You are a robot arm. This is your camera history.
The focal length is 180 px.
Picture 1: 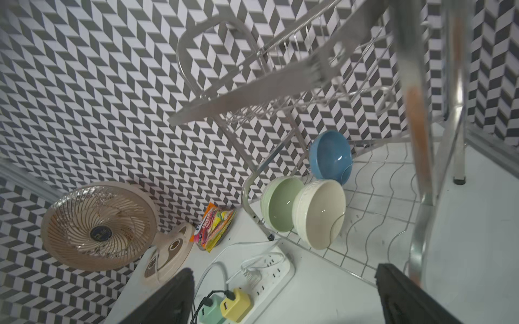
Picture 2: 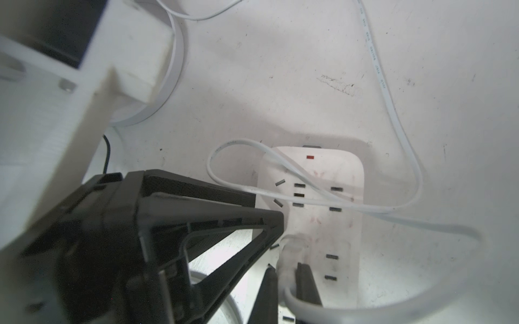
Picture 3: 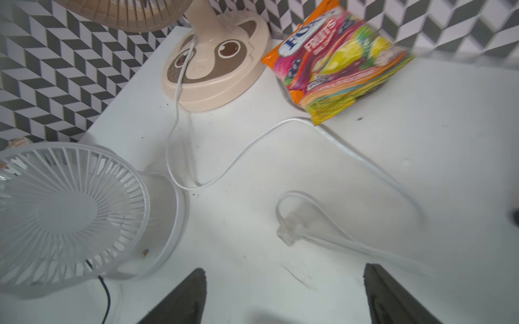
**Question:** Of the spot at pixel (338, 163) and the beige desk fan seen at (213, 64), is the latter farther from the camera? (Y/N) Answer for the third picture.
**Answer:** Y.

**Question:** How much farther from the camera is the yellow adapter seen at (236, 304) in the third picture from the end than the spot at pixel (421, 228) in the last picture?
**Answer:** 14.9 cm.

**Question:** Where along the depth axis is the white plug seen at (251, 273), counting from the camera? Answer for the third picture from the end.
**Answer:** Roughly 39.8 cm.

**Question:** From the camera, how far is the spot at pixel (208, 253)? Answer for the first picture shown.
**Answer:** Roughly 51.3 cm.

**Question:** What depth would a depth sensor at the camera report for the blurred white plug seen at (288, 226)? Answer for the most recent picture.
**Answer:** Roughly 20.0 cm.

